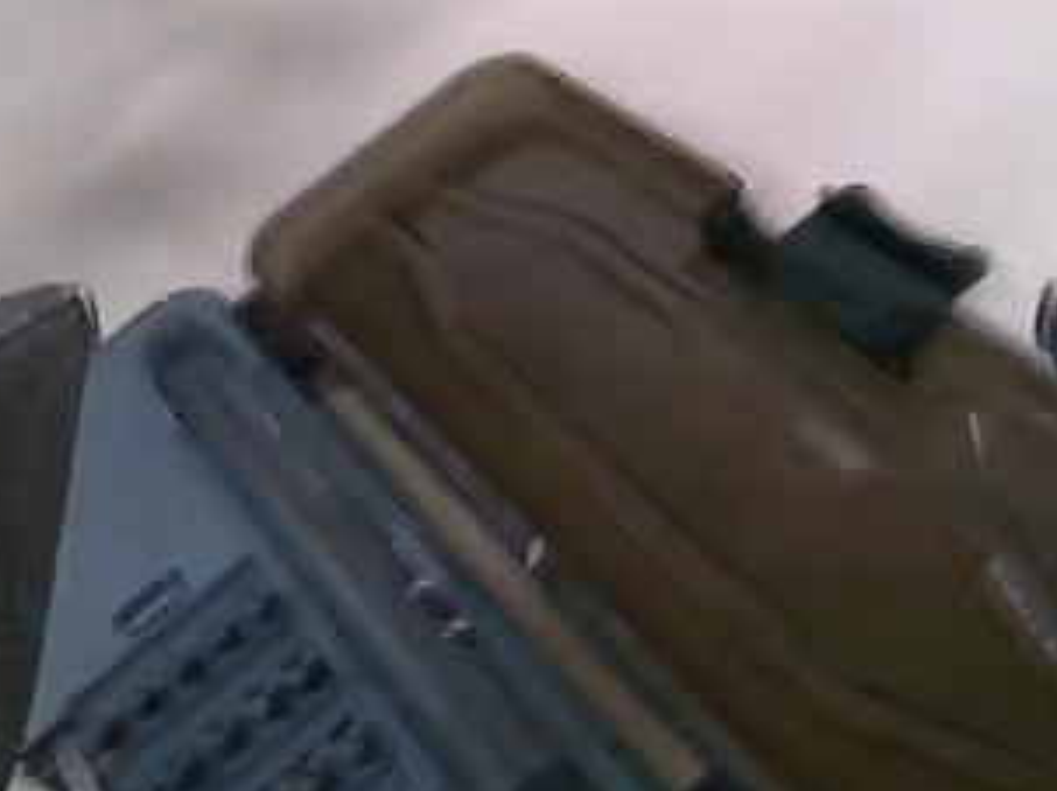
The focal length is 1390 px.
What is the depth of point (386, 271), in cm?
29.1
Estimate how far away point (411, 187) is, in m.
0.303
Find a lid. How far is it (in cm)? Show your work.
Location: (806, 498)
Edge pixels: (616, 658), (964, 327)
Size in the image = sqrt((964 - 616)^2 + (658 - 327)^2) = 480 px
Real size ≈ 7.9 cm
Distance from the camera = focal length * real size / size in the image = 1390 * 7.9 / 480 = 22.9 cm
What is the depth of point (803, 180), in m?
0.271
